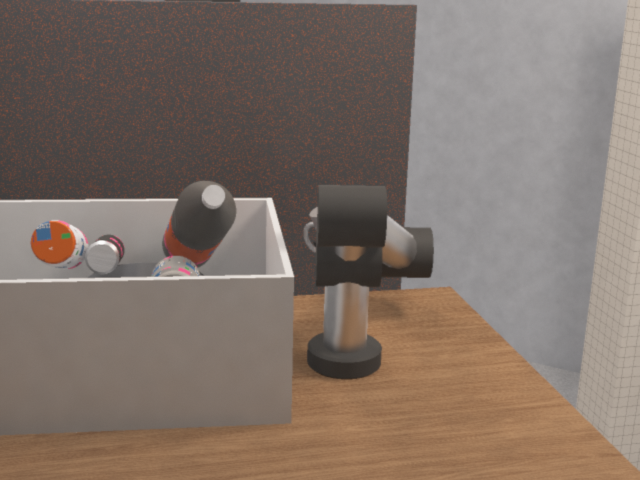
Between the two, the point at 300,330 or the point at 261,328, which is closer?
the point at 261,328

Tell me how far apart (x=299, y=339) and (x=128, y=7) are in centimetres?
78.9

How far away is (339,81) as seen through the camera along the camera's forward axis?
195.5 centimetres

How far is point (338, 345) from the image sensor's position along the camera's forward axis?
1.39 m

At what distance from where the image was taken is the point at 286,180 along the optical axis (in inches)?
78.63

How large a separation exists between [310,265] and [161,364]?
0.90 metres

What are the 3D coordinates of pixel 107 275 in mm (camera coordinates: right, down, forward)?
(-359, 60, 1499)

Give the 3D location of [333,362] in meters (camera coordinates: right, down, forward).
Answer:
(0.021, 0.190, 1.376)

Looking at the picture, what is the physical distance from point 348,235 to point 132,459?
429 millimetres

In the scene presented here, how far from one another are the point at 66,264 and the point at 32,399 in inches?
9.83

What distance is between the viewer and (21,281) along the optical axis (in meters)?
1.14

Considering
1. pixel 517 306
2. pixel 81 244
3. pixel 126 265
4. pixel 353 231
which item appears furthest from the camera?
pixel 517 306

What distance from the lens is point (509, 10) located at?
3.28 meters

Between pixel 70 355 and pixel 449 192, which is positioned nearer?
pixel 70 355

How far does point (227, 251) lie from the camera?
157.1 centimetres

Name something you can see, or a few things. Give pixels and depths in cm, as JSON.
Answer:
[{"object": "bottle", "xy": [199, 222], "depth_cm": 125.8}, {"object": "jar", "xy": [59, 244], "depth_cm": 134.0}]

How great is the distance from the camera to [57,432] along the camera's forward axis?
3.972 ft

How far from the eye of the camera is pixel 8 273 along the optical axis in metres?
1.53
